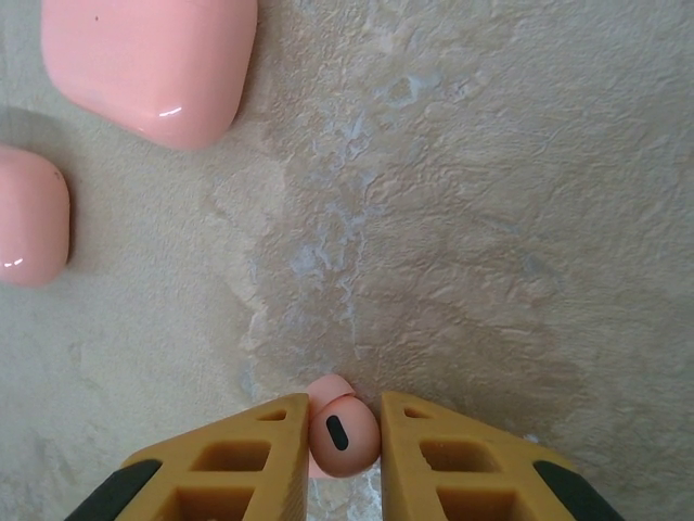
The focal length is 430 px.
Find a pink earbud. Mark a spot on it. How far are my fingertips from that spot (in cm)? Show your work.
Where the fingertips would meet: at (347, 412), depth ≈ 9.4 cm
Pink earbud: at (343, 429), depth ≈ 8.4 cm
Forward = object depth - fingertip depth = 8.4 - 9.4 = -1.0 cm
Right of the fingertips ≈ -0.1 cm
Down from the fingertips ≈ 0.0 cm
Total distance = sqrt(forward^2 + right^2 + down^2) = sqrt((-1.0)^2 + (-0.1)^2 + 0.0^2) = 1.0 cm
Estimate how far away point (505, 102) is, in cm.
7.4
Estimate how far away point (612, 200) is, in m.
0.068
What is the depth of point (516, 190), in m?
0.075
